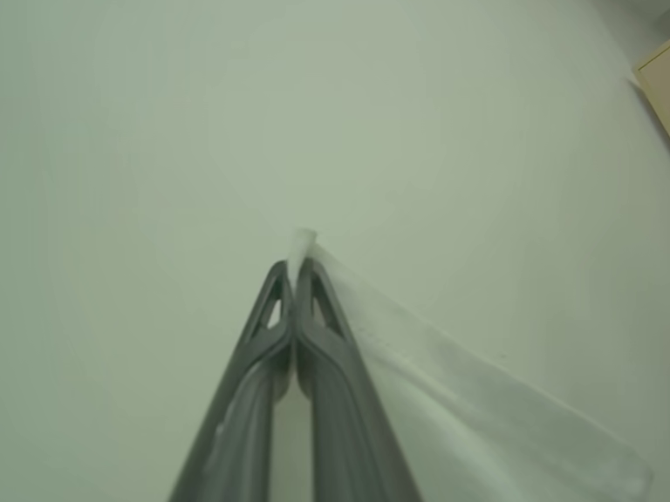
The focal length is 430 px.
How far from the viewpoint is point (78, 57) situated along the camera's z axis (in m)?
0.247

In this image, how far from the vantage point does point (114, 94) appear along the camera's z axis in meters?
0.249

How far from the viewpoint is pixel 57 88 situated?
9.56 inches

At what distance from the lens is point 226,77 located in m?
0.261

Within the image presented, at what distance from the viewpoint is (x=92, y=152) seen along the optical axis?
24.0 centimetres

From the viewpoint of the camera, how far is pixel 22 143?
0.740 feet

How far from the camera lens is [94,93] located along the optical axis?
248 mm

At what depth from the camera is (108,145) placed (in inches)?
9.50
